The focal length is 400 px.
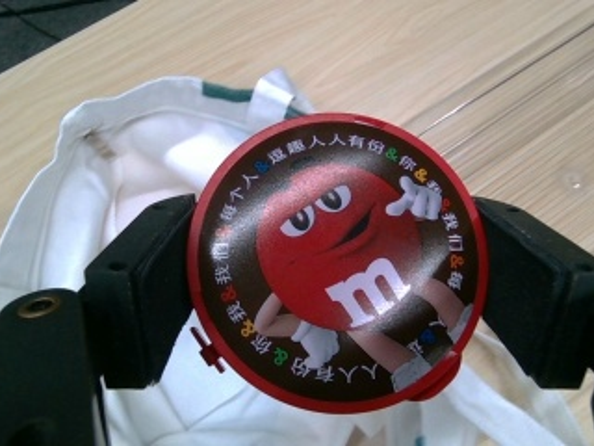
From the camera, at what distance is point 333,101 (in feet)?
1.10

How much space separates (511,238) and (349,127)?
0.129 ft

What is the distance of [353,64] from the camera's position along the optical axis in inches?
13.51

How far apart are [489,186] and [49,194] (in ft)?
1.00

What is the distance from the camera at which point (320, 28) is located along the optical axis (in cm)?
35.5

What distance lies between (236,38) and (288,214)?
32.3cm

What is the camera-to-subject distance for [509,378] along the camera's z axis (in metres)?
0.27

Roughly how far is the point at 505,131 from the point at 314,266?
30.4cm

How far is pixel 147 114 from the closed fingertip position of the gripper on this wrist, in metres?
0.20

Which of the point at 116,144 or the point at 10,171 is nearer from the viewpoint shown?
the point at 116,144

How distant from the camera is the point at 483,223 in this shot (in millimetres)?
88

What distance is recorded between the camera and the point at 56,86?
0.35 m

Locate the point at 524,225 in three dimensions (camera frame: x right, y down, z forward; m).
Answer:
(0.047, 0.001, 0.083)

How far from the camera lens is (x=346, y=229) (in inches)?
3.13

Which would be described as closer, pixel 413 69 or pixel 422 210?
pixel 422 210

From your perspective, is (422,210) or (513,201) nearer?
(422,210)

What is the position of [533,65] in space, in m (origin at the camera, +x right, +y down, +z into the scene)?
(0.201, -0.133, 0.336)

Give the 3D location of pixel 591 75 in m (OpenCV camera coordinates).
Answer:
(0.247, -0.124, 0.331)

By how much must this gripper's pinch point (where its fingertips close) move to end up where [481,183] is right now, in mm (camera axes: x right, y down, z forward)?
(132, -33, 198)

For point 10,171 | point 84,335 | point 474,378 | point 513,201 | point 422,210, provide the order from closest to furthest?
point 84,335 < point 422,210 < point 474,378 < point 513,201 < point 10,171

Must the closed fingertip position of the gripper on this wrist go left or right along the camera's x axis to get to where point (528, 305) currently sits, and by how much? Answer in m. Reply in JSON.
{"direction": "right", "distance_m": 0.032}

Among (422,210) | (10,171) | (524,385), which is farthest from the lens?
(10,171)

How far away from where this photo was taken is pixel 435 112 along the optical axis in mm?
328

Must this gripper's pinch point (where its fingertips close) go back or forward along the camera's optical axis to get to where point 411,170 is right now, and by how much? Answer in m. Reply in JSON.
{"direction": "back", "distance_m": 0.030}

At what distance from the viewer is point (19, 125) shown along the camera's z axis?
1.120 ft

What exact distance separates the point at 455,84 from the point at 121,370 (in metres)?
0.34

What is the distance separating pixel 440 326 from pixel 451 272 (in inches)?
0.42
